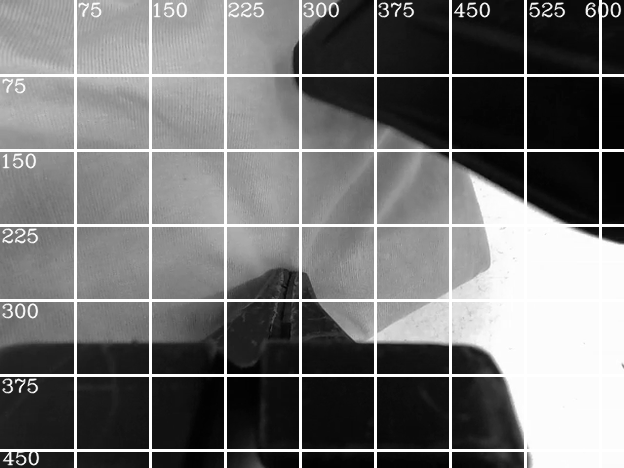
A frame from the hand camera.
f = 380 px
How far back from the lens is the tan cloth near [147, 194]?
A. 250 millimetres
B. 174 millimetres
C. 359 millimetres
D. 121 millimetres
D

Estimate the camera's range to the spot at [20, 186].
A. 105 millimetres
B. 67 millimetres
A

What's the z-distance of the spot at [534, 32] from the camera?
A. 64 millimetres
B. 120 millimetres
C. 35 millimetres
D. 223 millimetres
A

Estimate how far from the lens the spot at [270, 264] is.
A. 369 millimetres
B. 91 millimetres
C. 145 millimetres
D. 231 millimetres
C

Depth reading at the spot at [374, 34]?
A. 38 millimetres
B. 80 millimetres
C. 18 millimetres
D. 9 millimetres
B

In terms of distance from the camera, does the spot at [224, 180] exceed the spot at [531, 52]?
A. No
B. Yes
B

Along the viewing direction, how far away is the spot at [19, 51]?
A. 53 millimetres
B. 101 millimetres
B

